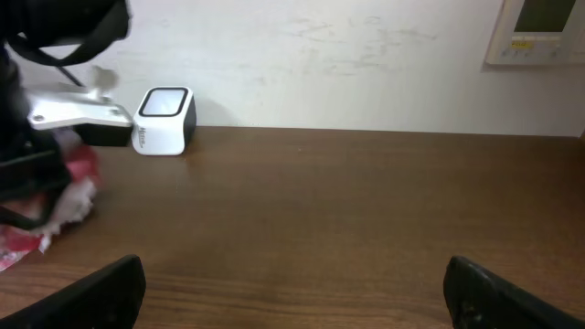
The z-distance from the camera to the point at (241,302) is 27cm.
The z-distance from the camera to the point at (445,212) is 39cm.
The z-distance from the camera to the point at (388,265) is 31cm.
The z-distance from the camera to the point at (421,310) is 27cm.
The z-distance from the camera to the point at (537,265) is 32cm.
